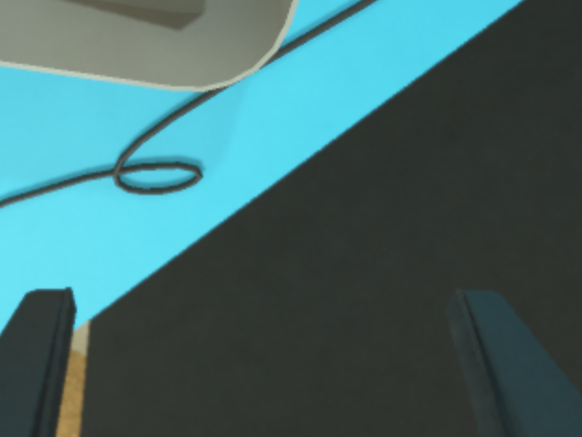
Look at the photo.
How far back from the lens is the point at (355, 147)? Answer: Approx. 83.3 cm.
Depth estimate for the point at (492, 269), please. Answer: Approx. 63.4 cm.
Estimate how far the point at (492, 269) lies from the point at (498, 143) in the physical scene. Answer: Approx. 13.4 cm.
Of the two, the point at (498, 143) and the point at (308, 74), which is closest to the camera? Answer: The point at (308, 74).
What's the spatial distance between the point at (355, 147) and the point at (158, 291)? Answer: Approx. 36.3 cm.
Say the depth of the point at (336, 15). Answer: Approx. 27.8 cm.
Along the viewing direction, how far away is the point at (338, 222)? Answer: Approx. 79.4 cm.
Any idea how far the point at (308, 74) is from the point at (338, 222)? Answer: Approx. 50.0 cm.
